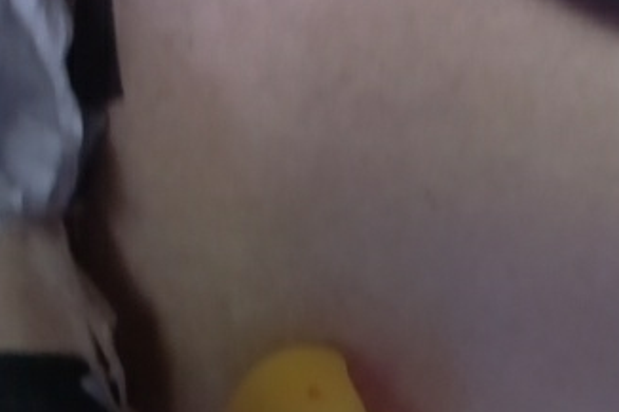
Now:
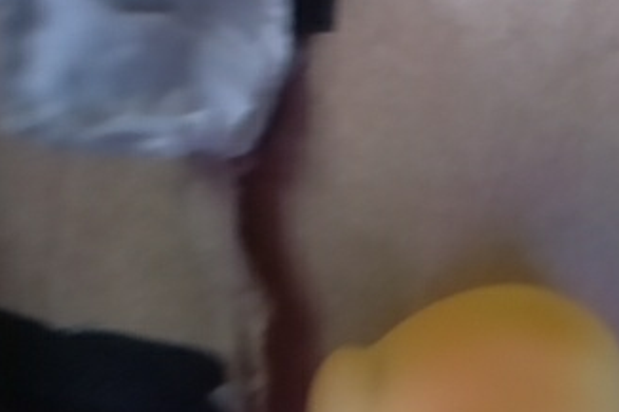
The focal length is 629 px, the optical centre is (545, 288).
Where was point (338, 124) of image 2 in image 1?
[143, 168]
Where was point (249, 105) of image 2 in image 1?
[57, 173]
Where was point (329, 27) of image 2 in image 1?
[120, 95]
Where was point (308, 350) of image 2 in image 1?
[159, 348]
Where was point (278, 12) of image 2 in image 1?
[67, 101]
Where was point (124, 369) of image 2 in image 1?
[17, 385]
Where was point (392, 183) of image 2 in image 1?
[195, 208]
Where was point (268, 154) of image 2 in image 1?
[94, 200]
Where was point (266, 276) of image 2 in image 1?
[113, 295]
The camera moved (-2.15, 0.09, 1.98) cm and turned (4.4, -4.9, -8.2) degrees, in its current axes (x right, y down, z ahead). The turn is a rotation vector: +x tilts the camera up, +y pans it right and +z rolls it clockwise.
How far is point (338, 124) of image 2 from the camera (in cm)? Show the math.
Same point in image 1: (143, 168)
Lens distortion: too large to triangulate
Depth ~ 6.4 cm
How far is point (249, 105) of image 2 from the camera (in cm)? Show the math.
Same point in image 1: (57, 173)
Lens distortion: too large to triangulate
Depth ~ 5.1 cm
